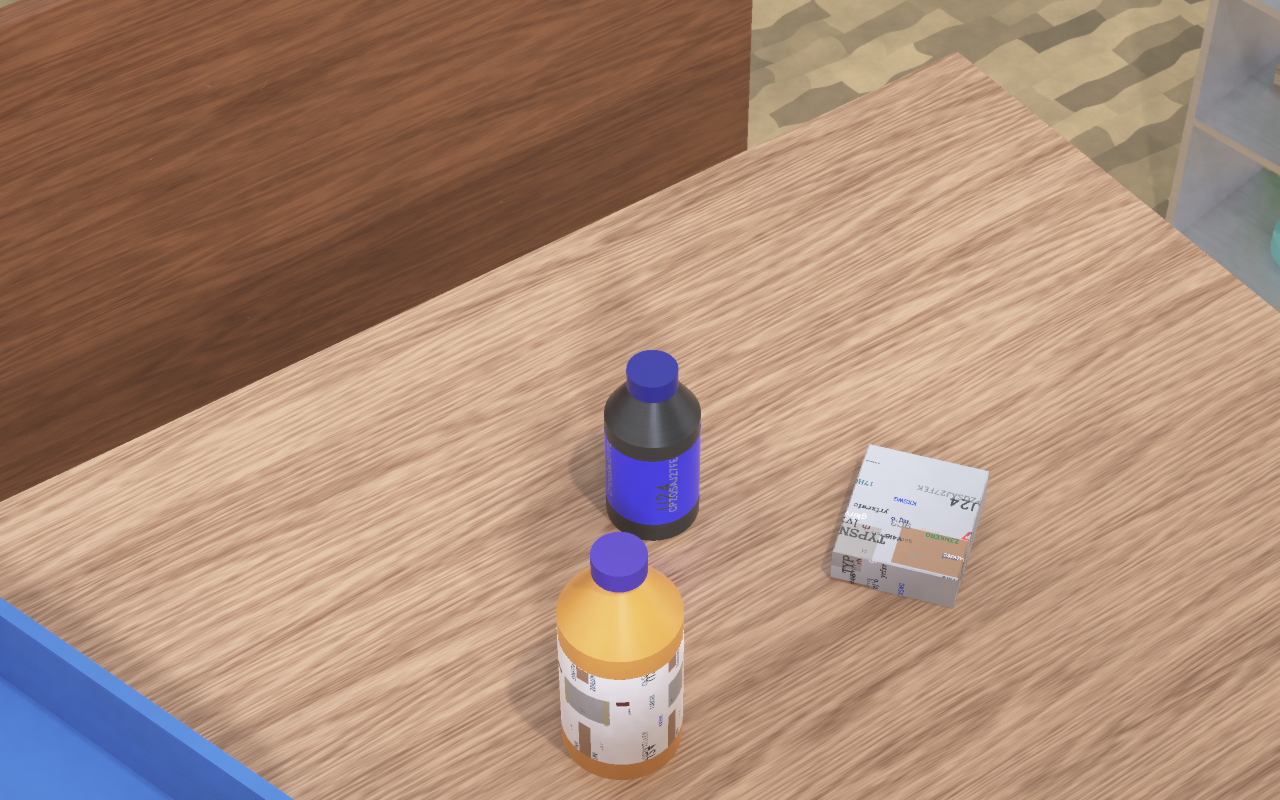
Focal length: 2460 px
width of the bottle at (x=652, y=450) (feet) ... 0.2
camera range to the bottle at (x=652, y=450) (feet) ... 4.7
